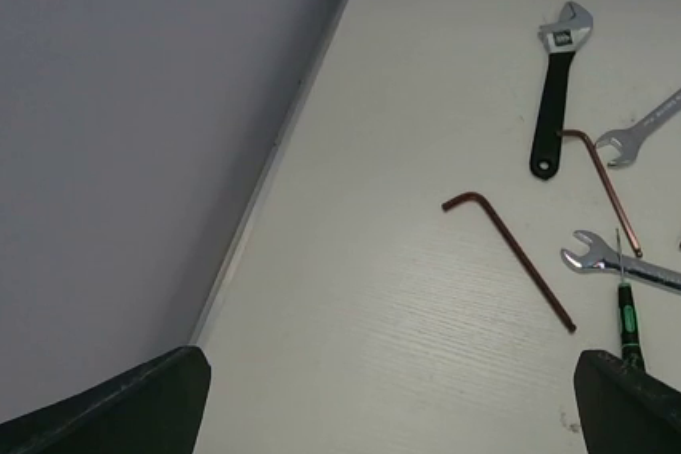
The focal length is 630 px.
To decrease the gap between the screwdriver @ x=632, y=331 and the brown hex key @ x=469, y=195 by moving only the screwdriver @ x=632, y=331, do I sweep it right or left in the image?
A. right
B. left
-> B
Would you need to subtract from the brown hex key @ x=469, y=195's x-coordinate to reach the centre's x?
A. yes
B. no
-> A
Looking from the bottom of the picture upward, is the brown hex key @ x=469, y=195 seen earlier than the screwdriver @ x=632, y=331?
A. no
B. yes
-> A
